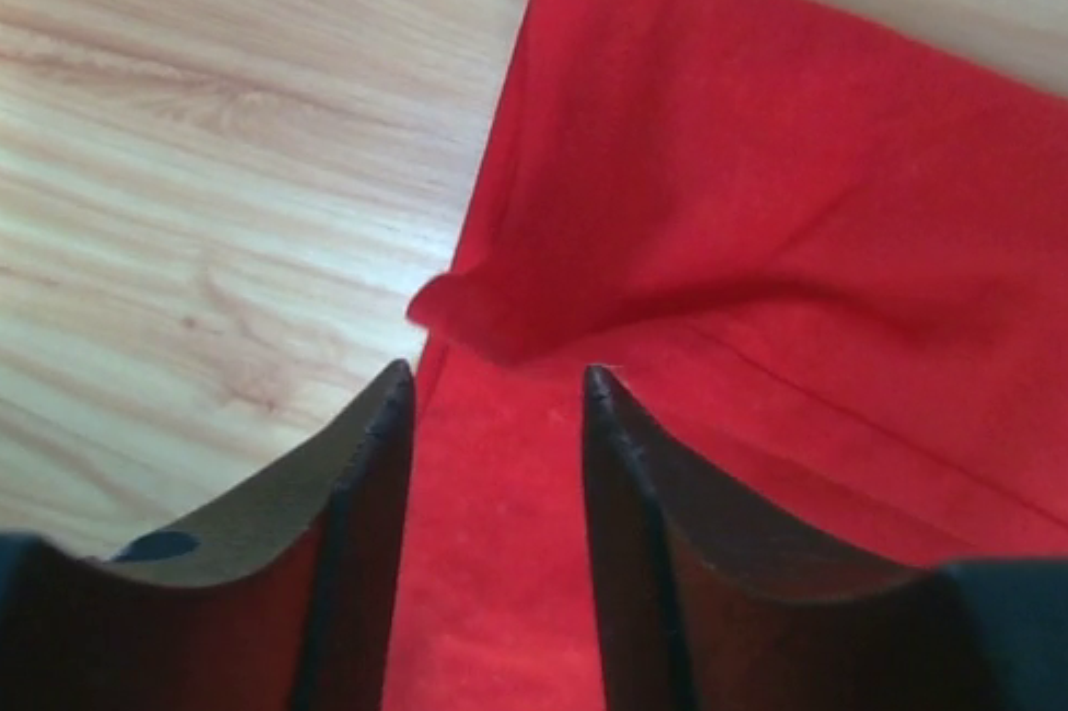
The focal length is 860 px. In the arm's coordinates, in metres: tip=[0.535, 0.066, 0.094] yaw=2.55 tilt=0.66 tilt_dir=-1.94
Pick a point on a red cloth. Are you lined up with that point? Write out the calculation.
Red cloth: pixel (885, 272)
Where the gripper would land, going straight down: (550, 288)
Error right in the picture ≈ 0.082 m
Error up in the picture ≈ 0.008 m
Picture right, in the arm's axes = (cos(yaw), sin(yaw)) = (cos(2.55), sin(2.55)) = (-0.830, 0.558)
Picture up, in the arm's axes = (-sin(yaw), cos(yaw)) = (-0.558, -0.830)
Move = error right × picture right + error up × picture up = 0.082 × (-0.830, 0.558) + 0.008 × (-0.558, -0.830) = (-0.073, 0.039) m
Goal = tip + move = (0.535, 0.066) + (-0.073, 0.039) = (0.462, 0.105) m
Length of the move = √((-0.073)² + 0.039²) = 0.083 m
Lined up (within 0.02 m)? 0.083 ≥ 0.02, so no
